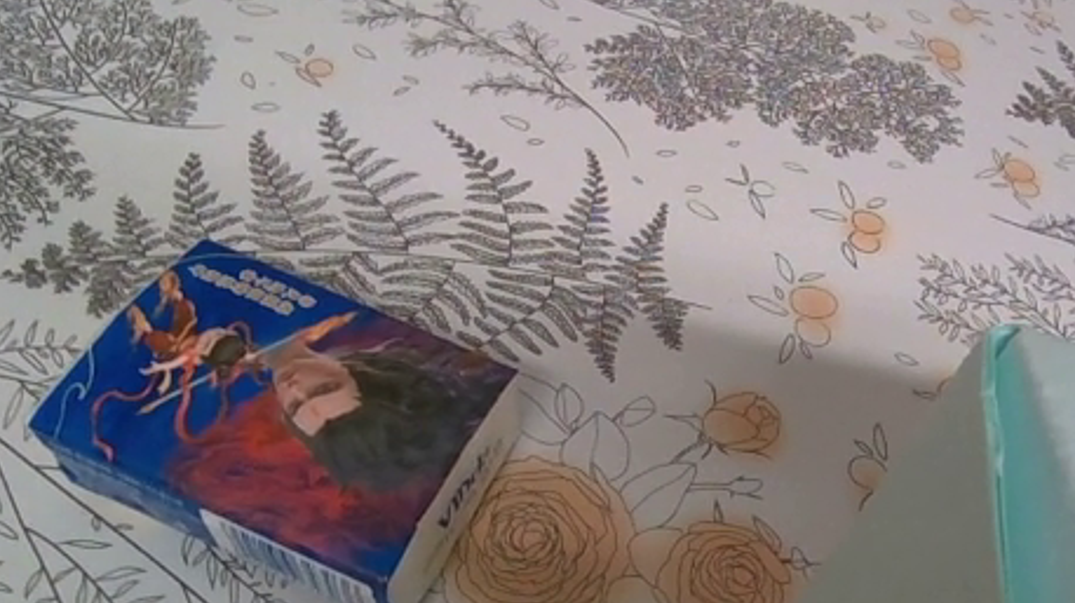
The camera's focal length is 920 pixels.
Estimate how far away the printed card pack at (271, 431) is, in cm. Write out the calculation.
Real size: about 5.3 cm
Edges: (221, 543), (333, 295)
Size in pixels = sqrt((333 - 221)^2 + (543 - 295)^2) = 272 px
Depth = focal length * real size / size in pixels = 920 * 5.3 / 272 = 17.9 cm
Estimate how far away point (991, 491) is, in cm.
8.7
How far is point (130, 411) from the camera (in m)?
0.166
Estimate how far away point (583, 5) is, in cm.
29.7
